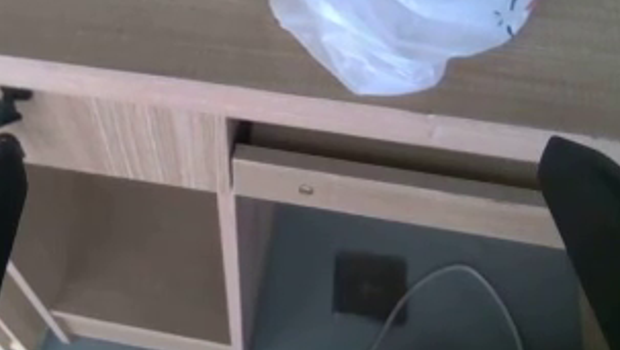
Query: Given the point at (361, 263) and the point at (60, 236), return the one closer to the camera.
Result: Out of the point at (361, 263) and the point at (60, 236), closest to the camera is the point at (60, 236).
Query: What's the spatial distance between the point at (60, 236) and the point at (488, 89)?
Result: The actual distance between the point at (60, 236) and the point at (488, 89) is close to 630 mm.
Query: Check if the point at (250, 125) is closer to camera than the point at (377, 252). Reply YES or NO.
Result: YES.
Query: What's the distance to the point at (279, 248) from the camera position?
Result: The depth of the point at (279, 248) is 1039 mm.
